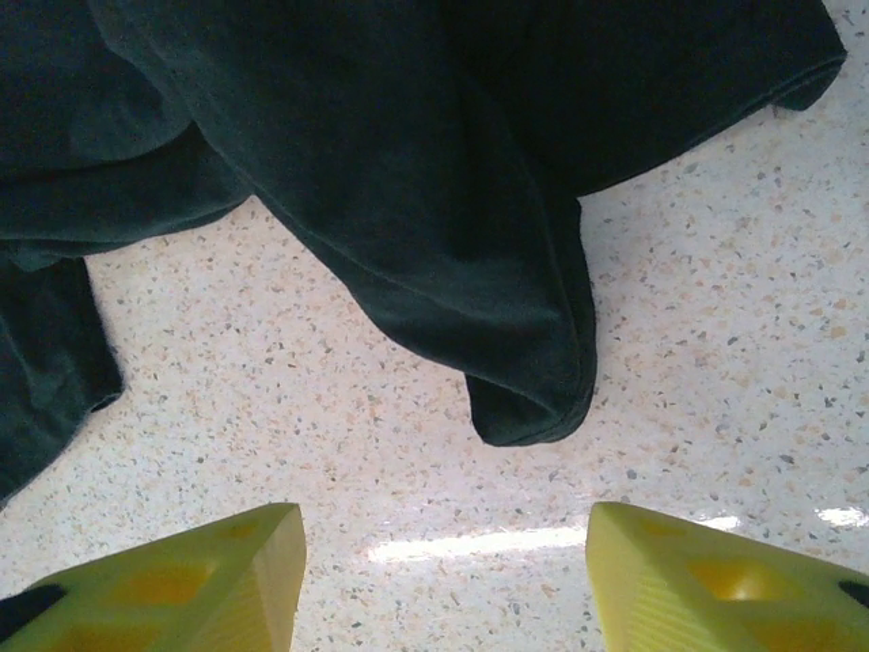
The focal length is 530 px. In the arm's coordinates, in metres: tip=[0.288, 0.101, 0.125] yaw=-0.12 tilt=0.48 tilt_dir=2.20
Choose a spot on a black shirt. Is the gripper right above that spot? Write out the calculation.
Black shirt: pixel (530, 381)
Going straight down, the gripper lands at: (530, 409)
Error right in the picture: about 0.001 m
Error up in the picture: about 0.012 m
Picture right, in the arm's axes = (cos(yaw), sin(yaw)) = (cos(-0.12), sin(-0.12)) = (0.993, -0.120)
Picture up, in the arm's axes = (-sin(yaw), cos(yaw)) = (0.120, 0.993)
Move = error right * picture right + error up * picture up = 0.001 * (0.993, -0.120) + 0.012 * (0.120, 0.993) = (0.002, 0.012) m
New position = tip + move = (0.288, 0.101) + (0.002, 0.012) = (0.290, 0.113) m
Length of the move = sqrt(0.002^2 + 0.012^2) = 0.012 m
Lined up (within 0.02 m)? 0.012 < 0.02, so yes
